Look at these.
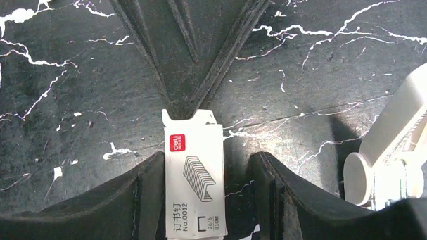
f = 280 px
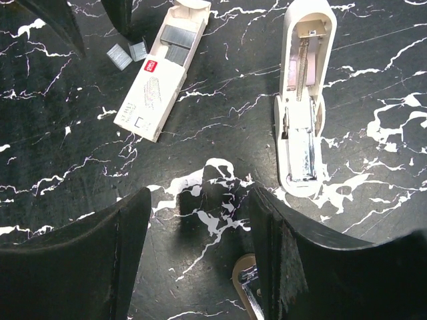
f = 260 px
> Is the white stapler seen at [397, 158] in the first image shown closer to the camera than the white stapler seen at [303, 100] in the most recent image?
yes
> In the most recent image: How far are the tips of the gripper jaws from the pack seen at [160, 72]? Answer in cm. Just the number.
8.7
